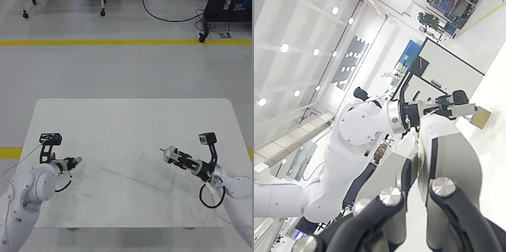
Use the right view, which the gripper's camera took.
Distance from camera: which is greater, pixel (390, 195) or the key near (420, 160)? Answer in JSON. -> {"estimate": "key near (420, 160)"}
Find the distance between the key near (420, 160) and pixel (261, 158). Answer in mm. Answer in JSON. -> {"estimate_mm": 6142}
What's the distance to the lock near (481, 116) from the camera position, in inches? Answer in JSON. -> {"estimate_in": 19.5}
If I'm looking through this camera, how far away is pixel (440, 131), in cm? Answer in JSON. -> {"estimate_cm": 10.2}
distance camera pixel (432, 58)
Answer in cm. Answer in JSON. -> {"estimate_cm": 191.1}
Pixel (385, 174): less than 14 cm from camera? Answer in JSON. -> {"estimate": true}
